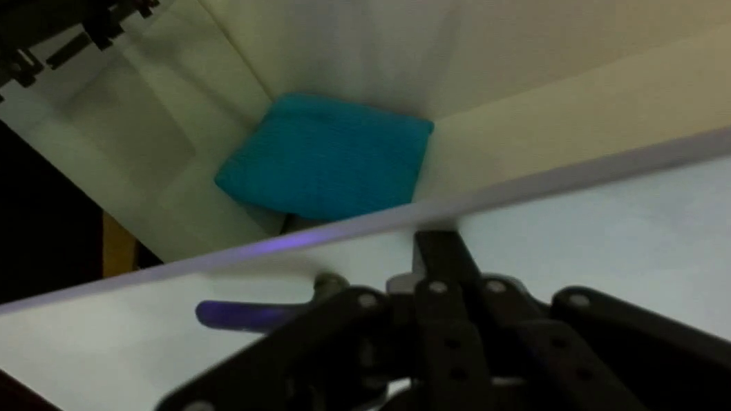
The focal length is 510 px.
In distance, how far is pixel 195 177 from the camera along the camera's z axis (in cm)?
124.5

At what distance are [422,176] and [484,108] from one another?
25.5 centimetres

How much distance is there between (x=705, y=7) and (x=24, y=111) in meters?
1.43

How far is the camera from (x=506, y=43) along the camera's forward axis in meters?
1.26

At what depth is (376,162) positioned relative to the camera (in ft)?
4.22

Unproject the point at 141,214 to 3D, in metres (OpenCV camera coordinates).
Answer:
(-0.520, 0.021, 1.157)

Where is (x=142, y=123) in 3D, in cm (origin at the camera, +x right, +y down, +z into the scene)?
(-51.0, -18.7, 113.9)

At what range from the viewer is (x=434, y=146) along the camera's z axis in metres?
1.41

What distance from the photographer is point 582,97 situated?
125.3 cm

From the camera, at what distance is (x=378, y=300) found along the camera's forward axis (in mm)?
120

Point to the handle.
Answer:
(253,316)

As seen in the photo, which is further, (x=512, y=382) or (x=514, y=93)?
(x=514, y=93)

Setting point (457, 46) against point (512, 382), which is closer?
point (512, 382)

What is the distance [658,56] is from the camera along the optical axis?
1.20 metres

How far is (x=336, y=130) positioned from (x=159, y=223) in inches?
19.78

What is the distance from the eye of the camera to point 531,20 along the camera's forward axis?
120.4cm

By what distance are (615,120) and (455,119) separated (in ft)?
1.32
